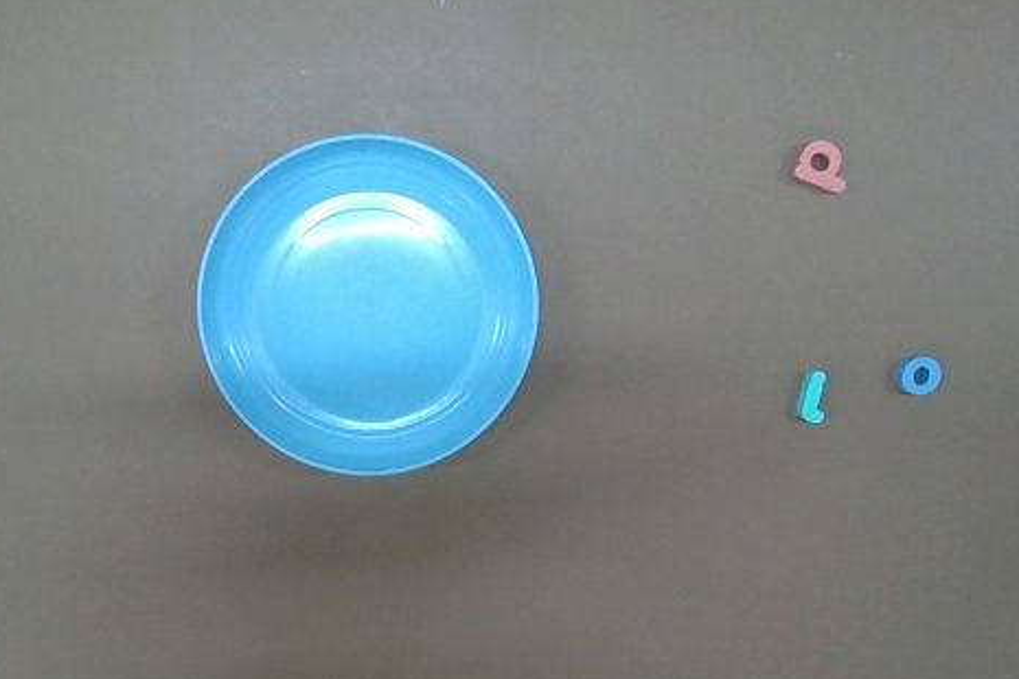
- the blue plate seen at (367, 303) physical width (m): 0.198
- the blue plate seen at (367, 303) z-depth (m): 0.511
